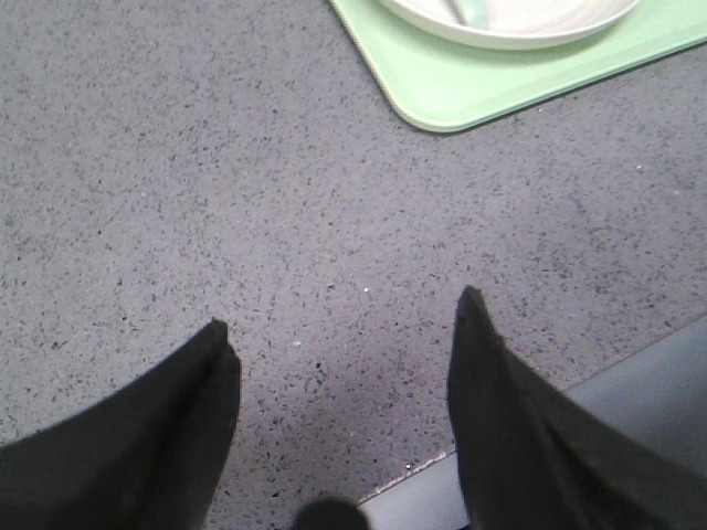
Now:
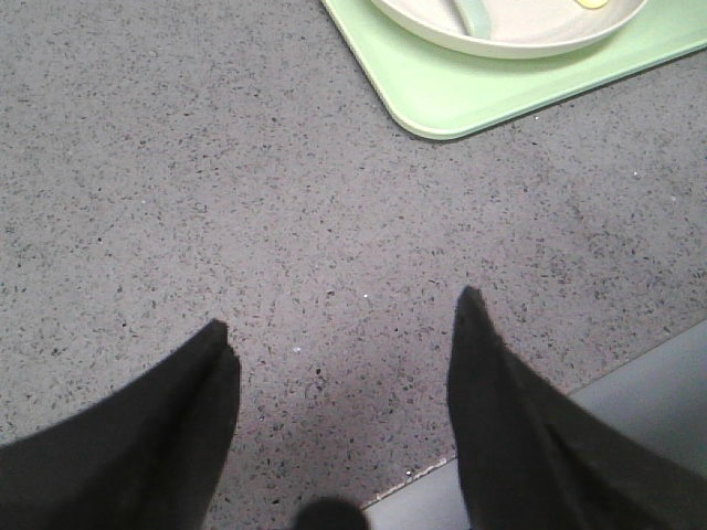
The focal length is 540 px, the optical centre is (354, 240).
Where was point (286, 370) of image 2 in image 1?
[286, 364]
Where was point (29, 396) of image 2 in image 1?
[29, 390]
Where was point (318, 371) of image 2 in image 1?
[318, 365]
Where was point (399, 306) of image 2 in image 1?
[399, 300]
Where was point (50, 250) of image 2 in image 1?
[50, 243]
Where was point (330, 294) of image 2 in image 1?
[331, 288]
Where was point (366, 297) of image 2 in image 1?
[366, 291]
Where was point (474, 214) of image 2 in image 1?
[476, 208]
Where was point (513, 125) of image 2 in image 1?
[516, 117]
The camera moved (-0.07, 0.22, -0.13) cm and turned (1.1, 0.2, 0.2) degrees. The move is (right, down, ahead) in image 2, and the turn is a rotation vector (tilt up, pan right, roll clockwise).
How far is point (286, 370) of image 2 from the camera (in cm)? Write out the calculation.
Match in image 1: (286, 364)
Lens distortion: small
With the camera's turn undone = (286, 364) rotated by (-1.1, -0.2, -0.2) degrees = (284, 375)
Shift in y = 375 - 370 = 5 px, too small to triangulate
Depth ≈ 27.2 cm
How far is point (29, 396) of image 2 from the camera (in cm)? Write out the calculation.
Match in image 1: (29, 390)
Lens distortion: small
With the camera's turn undone = (29, 390) rotated by (-1.1, -0.2, -0.2) degrees = (25, 403)
Shift in y = 403 - 396 = 7 px, too small to triangulate
Depth ≈ 26.0 cm
